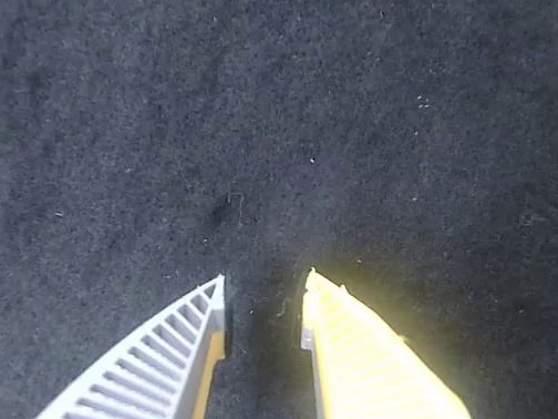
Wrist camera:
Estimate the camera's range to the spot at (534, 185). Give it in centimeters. 13.9 cm
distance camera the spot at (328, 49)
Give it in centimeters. 14.1 cm
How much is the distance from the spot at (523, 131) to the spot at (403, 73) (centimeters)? 3.6 cm
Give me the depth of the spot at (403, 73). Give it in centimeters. 14.0 cm
